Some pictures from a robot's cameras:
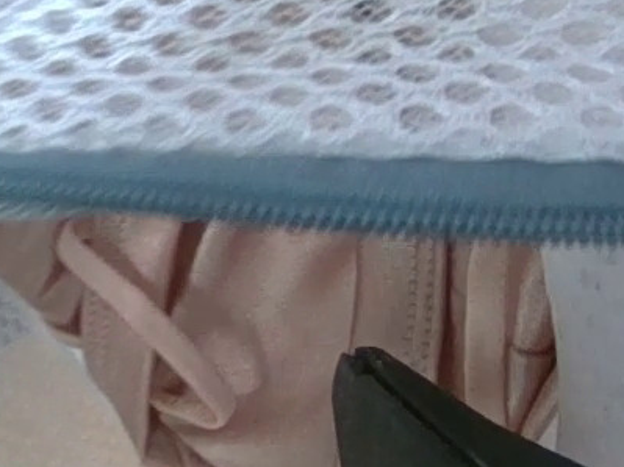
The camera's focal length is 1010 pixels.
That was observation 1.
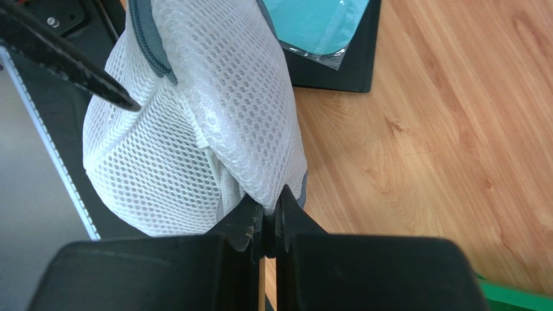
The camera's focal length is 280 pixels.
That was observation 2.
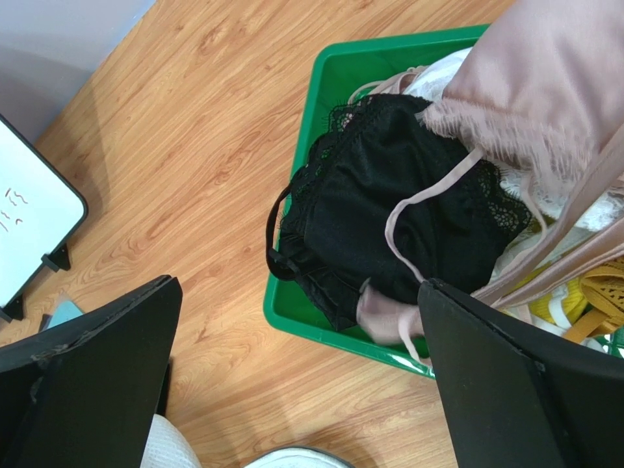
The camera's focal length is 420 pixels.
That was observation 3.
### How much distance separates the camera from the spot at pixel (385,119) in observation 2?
28.9 cm

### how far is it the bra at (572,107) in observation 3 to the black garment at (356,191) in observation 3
12.3 cm

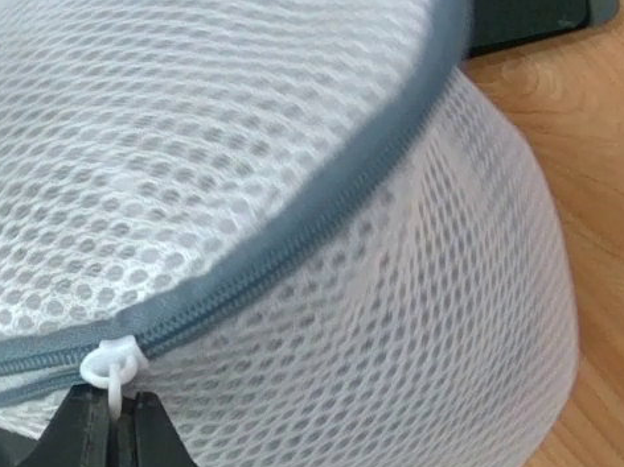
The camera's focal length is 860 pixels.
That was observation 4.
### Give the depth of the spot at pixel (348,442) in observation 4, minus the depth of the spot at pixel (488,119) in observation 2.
-11.0 cm

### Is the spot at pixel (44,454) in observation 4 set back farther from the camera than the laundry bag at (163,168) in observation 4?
No

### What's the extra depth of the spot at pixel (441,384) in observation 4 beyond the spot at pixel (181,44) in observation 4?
2.6 cm

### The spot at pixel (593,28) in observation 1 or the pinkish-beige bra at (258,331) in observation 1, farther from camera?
The pinkish-beige bra at (258,331) in observation 1

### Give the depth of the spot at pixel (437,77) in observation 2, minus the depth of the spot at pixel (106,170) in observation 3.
-33.6 cm

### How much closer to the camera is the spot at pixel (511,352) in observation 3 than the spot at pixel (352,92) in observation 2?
20.5 cm

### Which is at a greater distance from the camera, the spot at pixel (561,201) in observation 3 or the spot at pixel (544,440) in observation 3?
The spot at pixel (561,201) in observation 3

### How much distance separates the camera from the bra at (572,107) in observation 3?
17.8 cm

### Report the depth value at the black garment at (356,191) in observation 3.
26.7 cm

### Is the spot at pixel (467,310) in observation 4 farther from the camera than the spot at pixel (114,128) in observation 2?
Yes

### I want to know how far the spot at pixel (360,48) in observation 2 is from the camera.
28.5 cm

